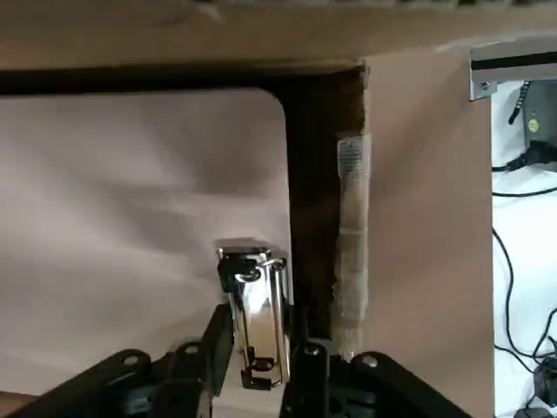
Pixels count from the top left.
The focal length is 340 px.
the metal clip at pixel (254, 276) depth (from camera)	13.6 cm
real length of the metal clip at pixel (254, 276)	6.1 cm
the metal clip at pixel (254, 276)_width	2.3 cm
